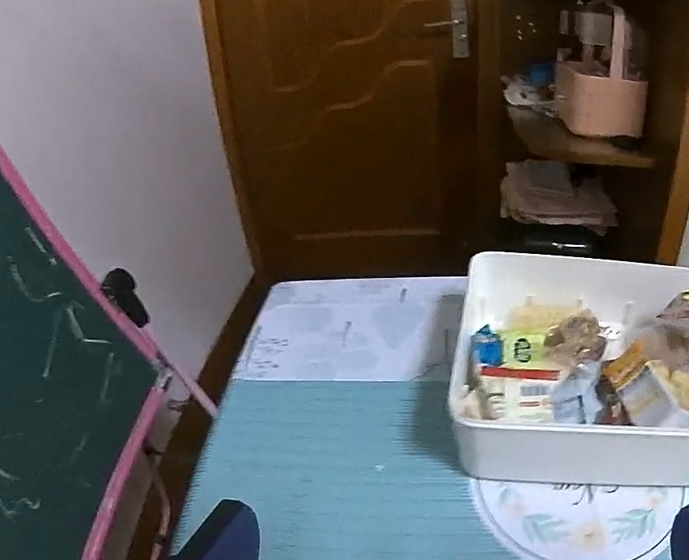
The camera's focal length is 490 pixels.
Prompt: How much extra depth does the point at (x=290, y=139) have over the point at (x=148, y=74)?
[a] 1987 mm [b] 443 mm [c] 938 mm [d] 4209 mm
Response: b

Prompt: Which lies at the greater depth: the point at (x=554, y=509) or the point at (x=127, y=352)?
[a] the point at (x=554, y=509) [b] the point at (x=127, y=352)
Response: b

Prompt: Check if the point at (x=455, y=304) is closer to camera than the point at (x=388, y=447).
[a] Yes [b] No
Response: b

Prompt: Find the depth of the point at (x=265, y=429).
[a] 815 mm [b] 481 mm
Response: b

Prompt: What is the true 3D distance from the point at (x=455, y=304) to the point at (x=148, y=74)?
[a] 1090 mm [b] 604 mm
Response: a

